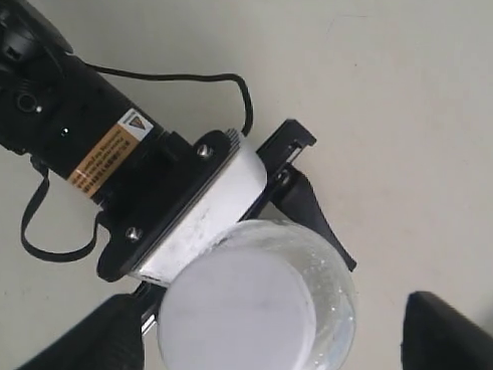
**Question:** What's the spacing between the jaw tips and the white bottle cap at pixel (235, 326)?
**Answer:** 10 mm away.

